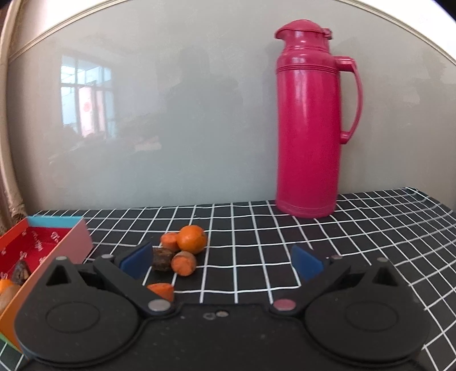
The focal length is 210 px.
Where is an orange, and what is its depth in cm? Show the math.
Location: (192, 240)
Opposite edges: (177, 233), (206, 243)
Apparent size = √((206 - 177)² + (243 - 233)²) = 31 px
True size ≈ 4.4 cm
Depth = focal length · true size / apparent size = 210 · 4.4 / 31 = 29.8 cm
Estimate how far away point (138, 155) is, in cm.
46.6
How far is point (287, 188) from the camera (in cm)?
39.9
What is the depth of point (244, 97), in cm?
42.5
